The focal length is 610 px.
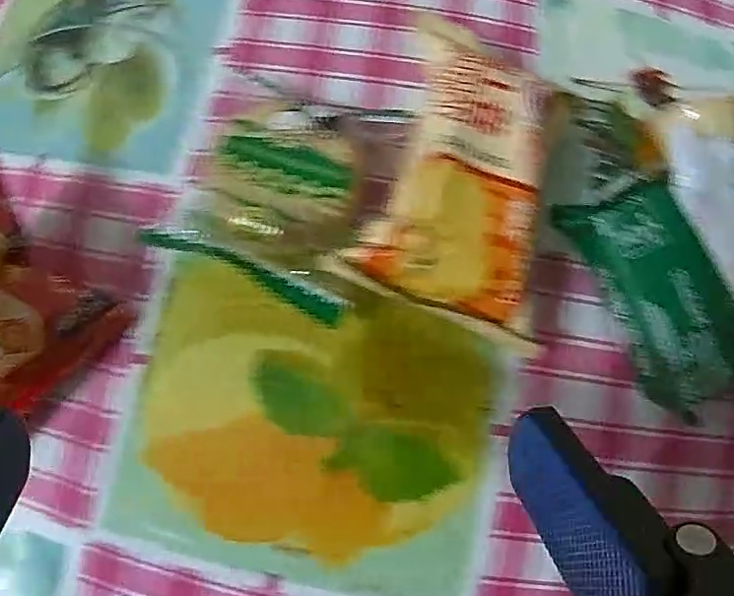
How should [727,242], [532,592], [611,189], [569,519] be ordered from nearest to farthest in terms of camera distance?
[569,519], [727,242], [532,592], [611,189]

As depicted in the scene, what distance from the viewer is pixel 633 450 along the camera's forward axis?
17.9cm

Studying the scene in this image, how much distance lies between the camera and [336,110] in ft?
0.683

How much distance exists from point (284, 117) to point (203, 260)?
0.176ft

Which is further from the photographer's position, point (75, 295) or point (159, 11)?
point (159, 11)

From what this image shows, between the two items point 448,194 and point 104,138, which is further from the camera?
point 104,138

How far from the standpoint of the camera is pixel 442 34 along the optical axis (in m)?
0.182

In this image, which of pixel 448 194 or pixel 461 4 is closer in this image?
pixel 448 194

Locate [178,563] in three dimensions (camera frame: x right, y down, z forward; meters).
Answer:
(-0.054, 0.083, 0.166)

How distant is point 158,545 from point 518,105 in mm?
170

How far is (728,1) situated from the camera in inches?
8.95

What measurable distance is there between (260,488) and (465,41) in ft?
0.500

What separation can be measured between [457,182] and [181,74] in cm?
12.1

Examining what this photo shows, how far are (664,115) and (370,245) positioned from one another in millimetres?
111

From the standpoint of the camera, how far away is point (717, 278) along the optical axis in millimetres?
169

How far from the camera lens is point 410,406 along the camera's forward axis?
18.3 centimetres

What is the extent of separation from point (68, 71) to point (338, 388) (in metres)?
0.167

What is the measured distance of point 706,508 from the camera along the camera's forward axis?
17.4 cm

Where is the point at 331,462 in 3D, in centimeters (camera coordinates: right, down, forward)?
(-1.0, 4.9, 17.7)

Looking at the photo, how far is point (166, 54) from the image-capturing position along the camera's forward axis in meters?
0.215

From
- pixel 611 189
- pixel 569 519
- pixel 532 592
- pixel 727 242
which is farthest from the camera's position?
pixel 611 189

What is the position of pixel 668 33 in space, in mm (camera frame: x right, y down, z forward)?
(136, -109, 223)

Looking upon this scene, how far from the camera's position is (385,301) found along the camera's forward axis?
0.191 metres
